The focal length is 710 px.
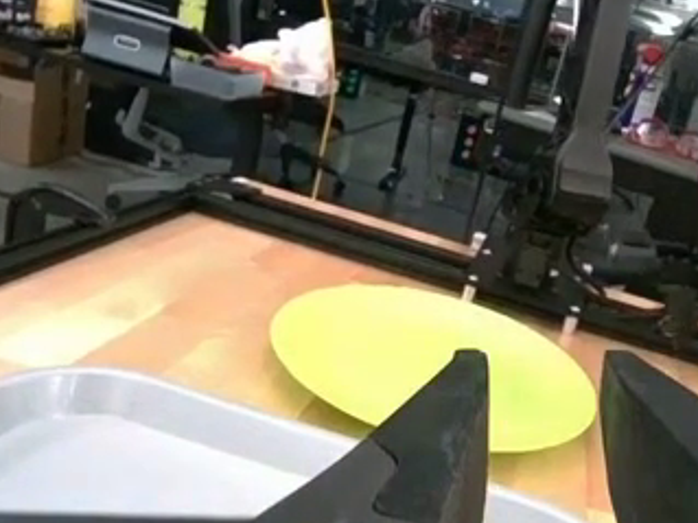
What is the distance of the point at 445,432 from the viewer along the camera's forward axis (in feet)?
0.252

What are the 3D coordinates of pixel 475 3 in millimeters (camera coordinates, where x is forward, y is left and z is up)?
(3404, -624, 1267)

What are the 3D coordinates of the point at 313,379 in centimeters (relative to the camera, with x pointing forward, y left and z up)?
(48.1, 2.1, -7.8)

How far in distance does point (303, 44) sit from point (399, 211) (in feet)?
4.692

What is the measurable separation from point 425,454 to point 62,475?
0.336 metres

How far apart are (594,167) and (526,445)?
1.005 ft

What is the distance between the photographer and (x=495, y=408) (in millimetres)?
496

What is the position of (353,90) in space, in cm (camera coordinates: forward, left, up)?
(363.3, -3.6, 86.5)

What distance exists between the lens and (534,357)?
57.4 centimetres

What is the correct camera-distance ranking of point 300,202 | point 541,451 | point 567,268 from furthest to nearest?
point 300,202, point 567,268, point 541,451

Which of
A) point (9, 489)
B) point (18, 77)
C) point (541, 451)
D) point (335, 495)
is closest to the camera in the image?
point (335, 495)

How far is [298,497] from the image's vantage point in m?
0.067

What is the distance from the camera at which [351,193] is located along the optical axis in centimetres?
351.3

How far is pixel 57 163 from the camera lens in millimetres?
3122

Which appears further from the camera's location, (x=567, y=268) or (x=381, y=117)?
(x=381, y=117)

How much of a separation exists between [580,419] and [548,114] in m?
0.743

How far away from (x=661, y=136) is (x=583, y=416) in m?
0.693

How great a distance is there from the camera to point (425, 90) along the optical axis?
3.532 meters

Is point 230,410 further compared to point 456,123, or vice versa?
point 456,123

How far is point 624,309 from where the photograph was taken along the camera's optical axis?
0.695 m

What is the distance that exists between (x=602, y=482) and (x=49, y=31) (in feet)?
6.353

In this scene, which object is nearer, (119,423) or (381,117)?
(119,423)

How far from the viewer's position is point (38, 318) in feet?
1.655
